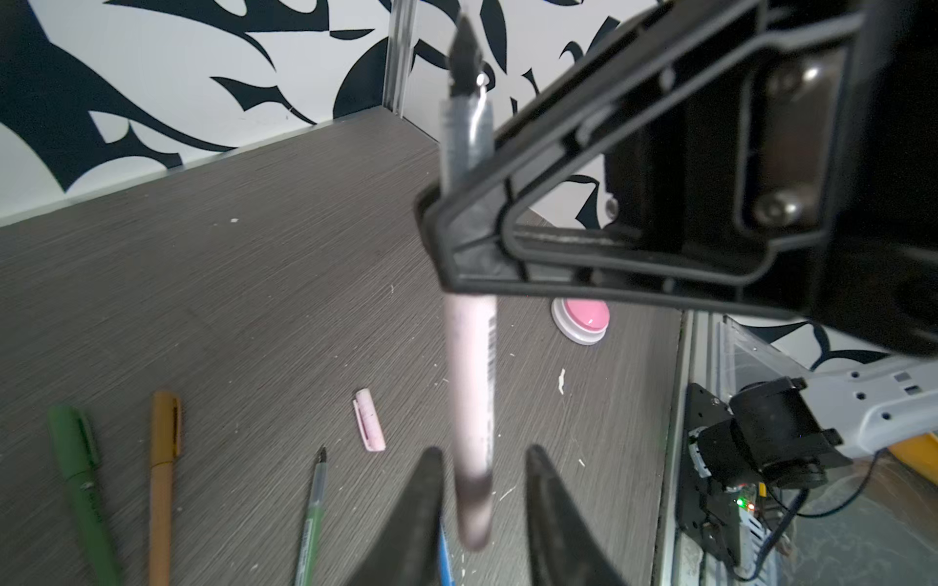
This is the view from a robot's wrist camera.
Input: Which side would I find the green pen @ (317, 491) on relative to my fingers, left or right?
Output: left
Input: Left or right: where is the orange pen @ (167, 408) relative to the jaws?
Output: left
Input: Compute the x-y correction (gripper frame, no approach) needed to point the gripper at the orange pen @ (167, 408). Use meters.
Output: 0.258 meters to the left / 0.123 meters down
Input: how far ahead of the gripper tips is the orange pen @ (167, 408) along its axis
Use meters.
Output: 0.140 meters
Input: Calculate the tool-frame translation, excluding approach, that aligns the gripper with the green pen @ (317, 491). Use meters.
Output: 0.135 meters to the left / 0.184 meters down
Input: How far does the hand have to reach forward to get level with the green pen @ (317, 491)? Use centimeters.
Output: 11.1 centimeters
